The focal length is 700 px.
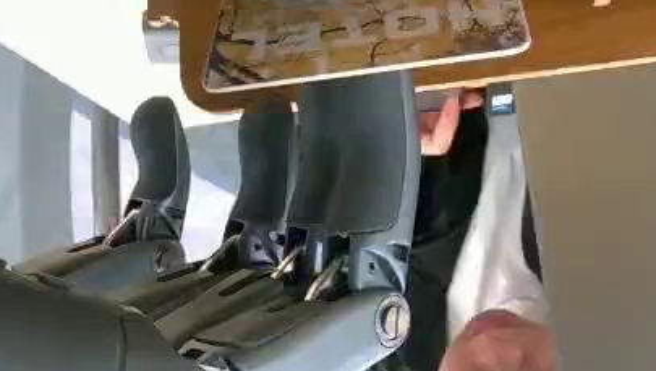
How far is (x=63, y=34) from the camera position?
0.44 m

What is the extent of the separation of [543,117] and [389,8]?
9.37 inches

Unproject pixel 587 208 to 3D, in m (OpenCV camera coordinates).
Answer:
(0.120, 0.010, 0.321)

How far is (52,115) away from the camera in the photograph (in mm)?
1475

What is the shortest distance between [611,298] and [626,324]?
1.2cm

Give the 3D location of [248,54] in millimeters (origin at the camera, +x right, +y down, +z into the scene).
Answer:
(-14, -24, 128)

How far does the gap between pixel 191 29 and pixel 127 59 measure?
334mm

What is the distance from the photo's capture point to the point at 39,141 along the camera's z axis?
4.632ft

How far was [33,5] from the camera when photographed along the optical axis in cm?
40.5

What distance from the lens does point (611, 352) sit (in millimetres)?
296

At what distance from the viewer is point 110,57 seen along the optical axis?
0.48 metres

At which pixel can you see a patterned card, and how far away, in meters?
(366, 12), 0.126 meters

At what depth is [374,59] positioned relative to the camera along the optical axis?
11.8 cm

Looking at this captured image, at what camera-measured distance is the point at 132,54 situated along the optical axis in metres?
0.47

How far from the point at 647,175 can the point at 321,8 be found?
0.25 metres

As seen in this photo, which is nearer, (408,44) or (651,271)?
(408,44)
